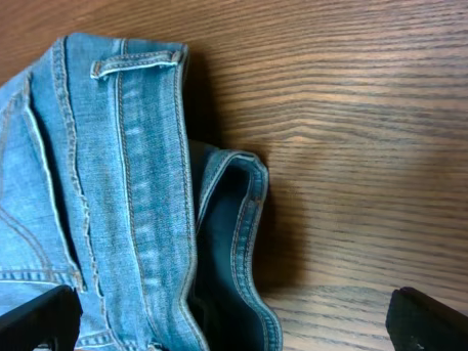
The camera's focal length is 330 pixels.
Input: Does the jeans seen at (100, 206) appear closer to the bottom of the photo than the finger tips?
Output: No.
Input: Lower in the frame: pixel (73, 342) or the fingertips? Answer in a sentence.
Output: In the frame, pixel (73, 342) appears lower than the fingertips.
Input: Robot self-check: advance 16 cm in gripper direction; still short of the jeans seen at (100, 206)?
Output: No.
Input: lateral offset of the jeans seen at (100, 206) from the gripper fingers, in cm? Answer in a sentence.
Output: The lateral shift required before the jaws line up with the jeans seen at (100, 206) is 7.2 cm to the left.
